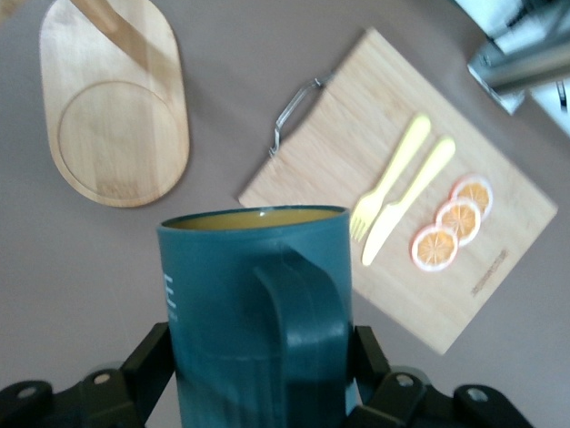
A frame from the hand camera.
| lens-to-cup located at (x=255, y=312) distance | 112 millimeters |
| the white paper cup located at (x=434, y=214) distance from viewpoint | No white paper cup in view |
